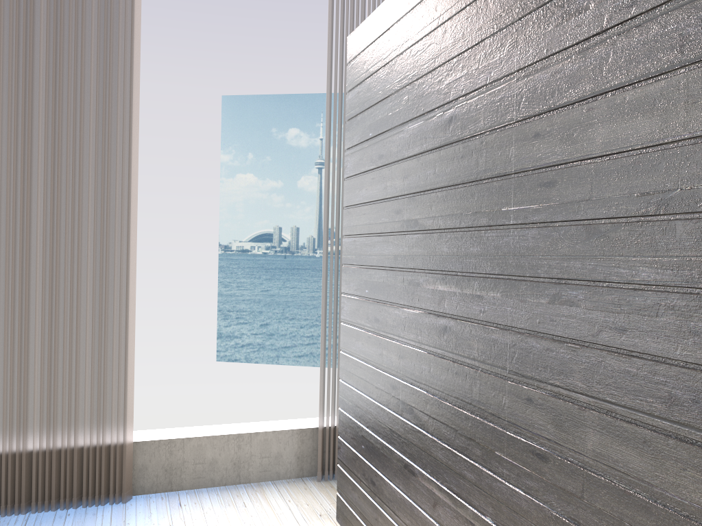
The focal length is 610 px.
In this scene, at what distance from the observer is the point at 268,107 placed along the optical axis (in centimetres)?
3302

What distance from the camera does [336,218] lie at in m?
3.16

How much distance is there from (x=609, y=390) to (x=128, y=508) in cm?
237

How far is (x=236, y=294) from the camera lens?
3346cm

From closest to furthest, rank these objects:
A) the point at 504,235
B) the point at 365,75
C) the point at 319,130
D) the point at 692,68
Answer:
1. the point at 692,68
2. the point at 504,235
3. the point at 365,75
4. the point at 319,130

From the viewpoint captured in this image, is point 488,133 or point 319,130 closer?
point 488,133

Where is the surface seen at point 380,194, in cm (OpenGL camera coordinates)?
(11, 26, -229)

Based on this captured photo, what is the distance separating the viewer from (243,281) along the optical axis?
1314 inches

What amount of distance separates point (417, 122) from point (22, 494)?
2.34 m

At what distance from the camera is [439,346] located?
1836 mm

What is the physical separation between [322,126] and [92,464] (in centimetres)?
3087

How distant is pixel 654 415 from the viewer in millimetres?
1086

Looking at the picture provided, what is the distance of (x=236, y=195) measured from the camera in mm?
33396

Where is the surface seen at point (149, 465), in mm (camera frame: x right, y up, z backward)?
(-976, -979, -2939)

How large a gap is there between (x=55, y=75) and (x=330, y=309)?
65.9 inches

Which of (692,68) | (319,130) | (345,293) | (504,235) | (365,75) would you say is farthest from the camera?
(319,130)

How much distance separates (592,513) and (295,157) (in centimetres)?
3238

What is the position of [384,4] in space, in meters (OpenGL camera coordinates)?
(0.13, 0.97, -2.29)

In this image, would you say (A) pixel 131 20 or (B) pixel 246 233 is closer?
(A) pixel 131 20

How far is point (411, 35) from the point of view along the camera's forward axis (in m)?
2.06

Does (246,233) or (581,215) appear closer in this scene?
(581,215)

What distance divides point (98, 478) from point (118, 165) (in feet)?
4.72

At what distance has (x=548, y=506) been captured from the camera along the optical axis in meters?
1.36
